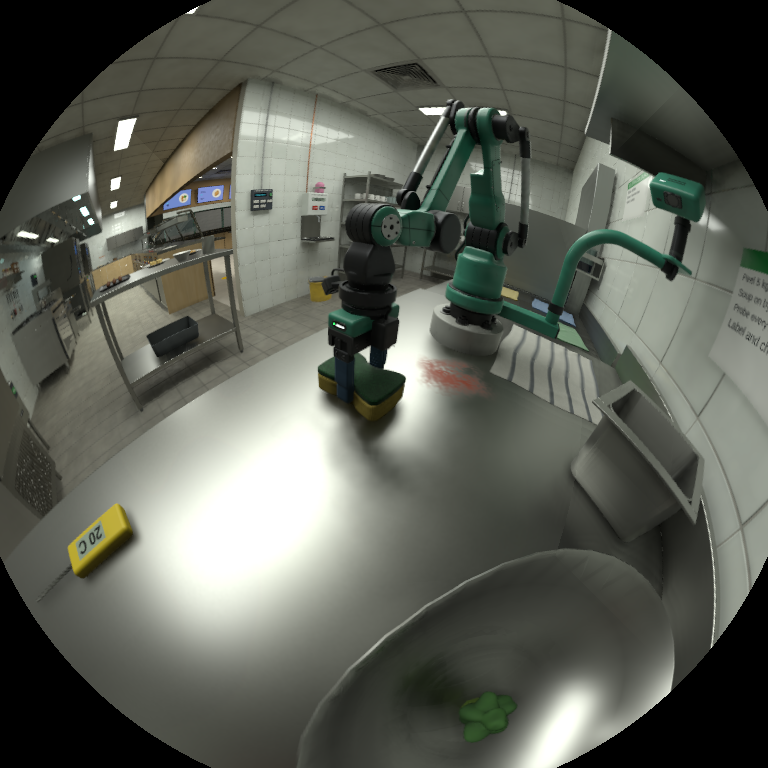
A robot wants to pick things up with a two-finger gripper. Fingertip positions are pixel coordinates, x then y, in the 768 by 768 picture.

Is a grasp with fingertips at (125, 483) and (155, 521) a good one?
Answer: No

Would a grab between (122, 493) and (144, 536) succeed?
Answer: No

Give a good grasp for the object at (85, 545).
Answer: [[82, 529], [113, 572]]

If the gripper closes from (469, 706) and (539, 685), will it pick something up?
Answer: No

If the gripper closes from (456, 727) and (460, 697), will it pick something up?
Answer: No

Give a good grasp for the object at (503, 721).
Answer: [[441, 739], [503, 679]]

